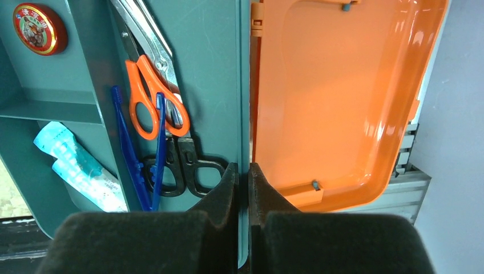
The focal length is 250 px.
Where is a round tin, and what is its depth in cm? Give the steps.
Position in the image: (33, 29)
Edge pixels: (17, 35), (62, 21)
Apparent size = √((62 - 17)² + (35 - 21)²) = 47 px
Real size ≈ 2.6 cm
Depth = focal length × real size / apparent size = 250 × 2.6 / 47 = 13.8 cm
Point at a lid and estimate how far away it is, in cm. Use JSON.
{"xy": [337, 97], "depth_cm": 23.2}
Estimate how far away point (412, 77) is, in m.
0.223
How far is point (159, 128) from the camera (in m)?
0.141
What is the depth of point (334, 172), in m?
0.271
